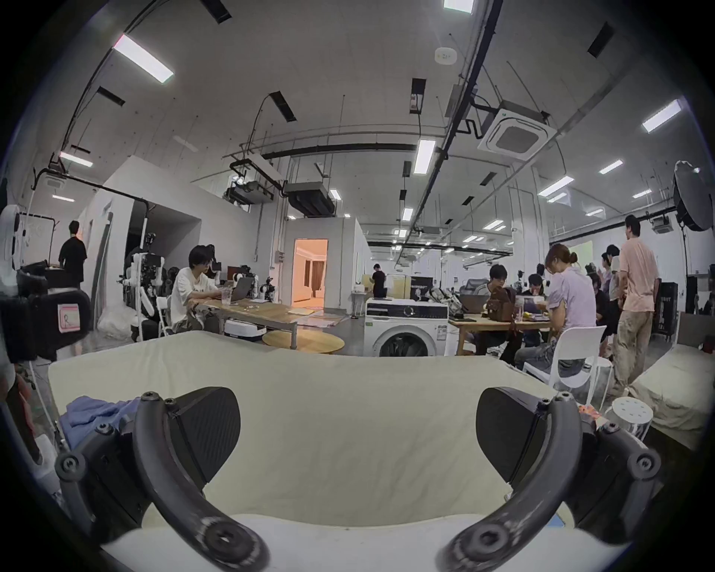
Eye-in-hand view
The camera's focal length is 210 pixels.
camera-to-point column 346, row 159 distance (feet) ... 20.4
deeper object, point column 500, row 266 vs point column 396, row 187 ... point column 396, row 187
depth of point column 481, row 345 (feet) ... 6.2
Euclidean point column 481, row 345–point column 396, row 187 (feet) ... 24.2
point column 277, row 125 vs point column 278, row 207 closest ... point column 277, row 125
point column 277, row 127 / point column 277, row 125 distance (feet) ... 0.2
